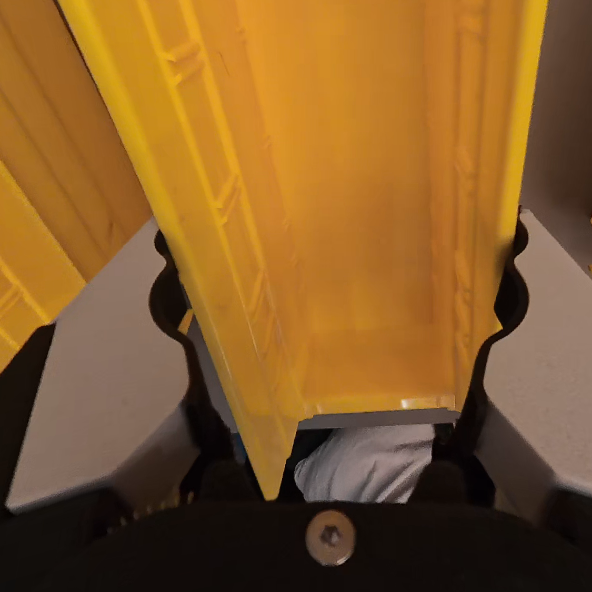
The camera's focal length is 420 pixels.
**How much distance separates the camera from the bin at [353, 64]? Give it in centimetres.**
Somewhere near 17.2 cm.

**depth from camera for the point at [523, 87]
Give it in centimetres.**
8.9 cm.

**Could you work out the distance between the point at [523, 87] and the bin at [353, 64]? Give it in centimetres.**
Around 10.1 cm, point to point.

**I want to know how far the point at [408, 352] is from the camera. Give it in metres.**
Approximately 0.254 m.

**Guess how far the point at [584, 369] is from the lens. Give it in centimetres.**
Roughly 7.2 cm.

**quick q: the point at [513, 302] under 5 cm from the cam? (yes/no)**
no

